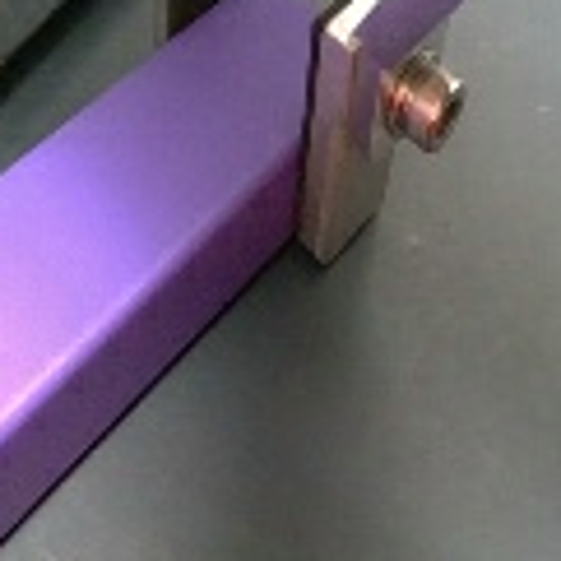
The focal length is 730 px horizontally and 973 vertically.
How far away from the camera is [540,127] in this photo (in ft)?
0.541

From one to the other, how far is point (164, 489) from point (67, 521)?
0.053 ft

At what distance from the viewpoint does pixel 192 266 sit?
0.381 ft

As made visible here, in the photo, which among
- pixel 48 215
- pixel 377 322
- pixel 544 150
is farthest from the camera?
pixel 544 150

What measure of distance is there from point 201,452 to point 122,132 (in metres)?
0.043

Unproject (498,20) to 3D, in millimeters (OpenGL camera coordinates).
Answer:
(53, 47, -182)

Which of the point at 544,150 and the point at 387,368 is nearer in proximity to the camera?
the point at 387,368

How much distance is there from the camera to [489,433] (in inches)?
5.03

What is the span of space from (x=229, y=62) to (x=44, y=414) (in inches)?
2.35

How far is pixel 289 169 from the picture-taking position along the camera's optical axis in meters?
0.127

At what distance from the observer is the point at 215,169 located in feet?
0.398

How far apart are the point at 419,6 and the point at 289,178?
0.105 ft

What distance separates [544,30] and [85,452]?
0.435 ft

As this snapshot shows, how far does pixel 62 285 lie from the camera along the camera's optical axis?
108 millimetres

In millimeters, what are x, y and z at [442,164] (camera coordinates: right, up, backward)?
(34, 18, -157)

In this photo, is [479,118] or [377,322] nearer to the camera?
[377,322]

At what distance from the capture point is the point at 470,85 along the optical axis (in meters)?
0.170

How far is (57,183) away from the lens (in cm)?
11.8

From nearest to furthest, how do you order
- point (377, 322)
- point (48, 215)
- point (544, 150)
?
1. point (48, 215)
2. point (377, 322)
3. point (544, 150)

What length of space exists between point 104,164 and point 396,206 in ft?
0.201

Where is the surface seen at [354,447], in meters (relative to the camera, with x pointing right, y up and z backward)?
(0.012, -0.021, -0.124)

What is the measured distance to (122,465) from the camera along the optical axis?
119mm

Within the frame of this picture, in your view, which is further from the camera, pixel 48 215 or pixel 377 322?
pixel 377 322
